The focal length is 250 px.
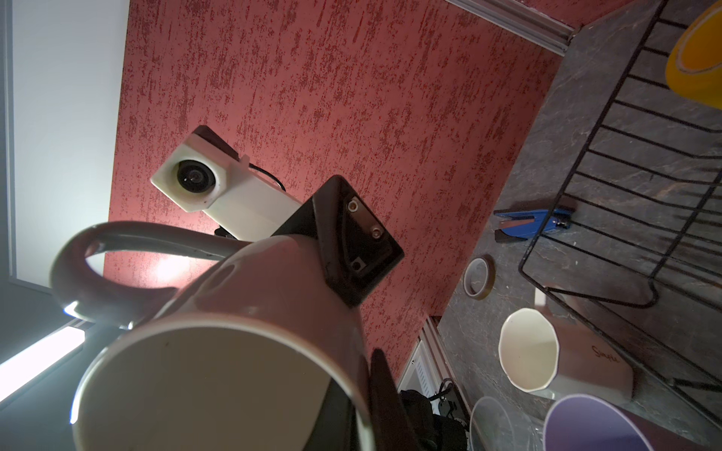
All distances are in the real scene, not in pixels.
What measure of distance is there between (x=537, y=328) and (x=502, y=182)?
0.448 metres

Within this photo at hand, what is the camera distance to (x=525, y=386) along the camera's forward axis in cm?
28.5

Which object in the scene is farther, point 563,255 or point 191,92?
point 191,92

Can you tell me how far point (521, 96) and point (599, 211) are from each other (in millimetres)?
370

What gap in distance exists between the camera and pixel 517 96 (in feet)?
2.033

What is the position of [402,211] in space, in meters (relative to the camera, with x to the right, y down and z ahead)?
(0.125, -0.020, 0.688)

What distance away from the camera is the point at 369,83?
1.999 ft

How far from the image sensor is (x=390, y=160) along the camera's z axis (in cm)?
65.3

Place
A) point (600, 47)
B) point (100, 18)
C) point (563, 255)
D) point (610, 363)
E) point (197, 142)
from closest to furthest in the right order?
point (197, 142)
point (610, 363)
point (563, 255)
point (600, 47)
point (100, 18)

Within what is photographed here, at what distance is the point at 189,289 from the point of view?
79 millimetres

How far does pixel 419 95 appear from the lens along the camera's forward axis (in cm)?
61.6

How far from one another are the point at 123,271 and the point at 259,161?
507 mm

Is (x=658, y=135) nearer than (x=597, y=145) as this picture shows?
Yes

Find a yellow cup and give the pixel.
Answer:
(695, 58)

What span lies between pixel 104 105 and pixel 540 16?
1.025 meters

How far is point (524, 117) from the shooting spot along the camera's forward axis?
2.072 ft

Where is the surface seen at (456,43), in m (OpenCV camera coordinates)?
(0.232, -0.383, 0.590)

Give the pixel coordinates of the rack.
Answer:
(625, 195)

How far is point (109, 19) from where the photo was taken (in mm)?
568
